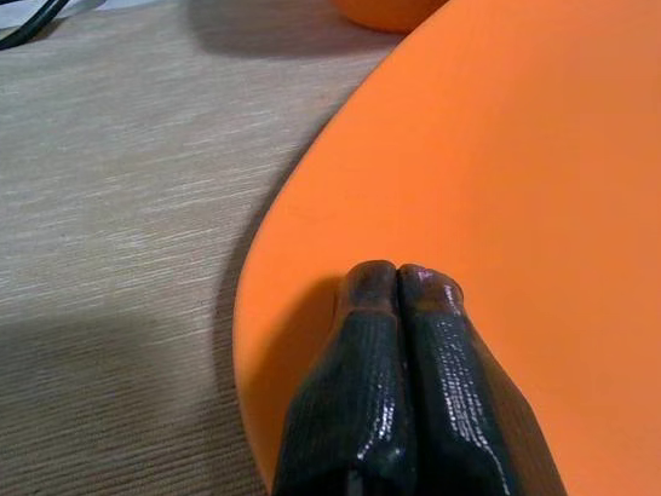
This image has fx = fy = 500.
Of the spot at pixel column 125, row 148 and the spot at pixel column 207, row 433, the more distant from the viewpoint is the spot at pixel column 125, row 148.
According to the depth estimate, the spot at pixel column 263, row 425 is 10.1 cm from the camera.
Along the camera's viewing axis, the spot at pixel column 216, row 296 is 13.0 cm out.
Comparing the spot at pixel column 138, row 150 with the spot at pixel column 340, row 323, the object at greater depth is the spot at pixel column 138, row 150.
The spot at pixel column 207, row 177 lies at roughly 17.1 cm from the camera.
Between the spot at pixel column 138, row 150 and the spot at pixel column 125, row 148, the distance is 0.7 cm.
